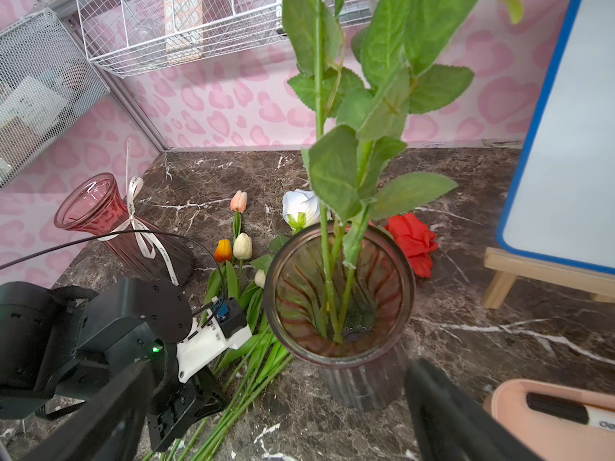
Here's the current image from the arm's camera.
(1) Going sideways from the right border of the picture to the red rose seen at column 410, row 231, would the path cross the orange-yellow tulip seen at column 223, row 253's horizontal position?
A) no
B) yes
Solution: A
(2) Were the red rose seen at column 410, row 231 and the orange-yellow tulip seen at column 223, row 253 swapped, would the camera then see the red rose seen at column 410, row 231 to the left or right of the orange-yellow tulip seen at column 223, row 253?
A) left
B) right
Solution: A
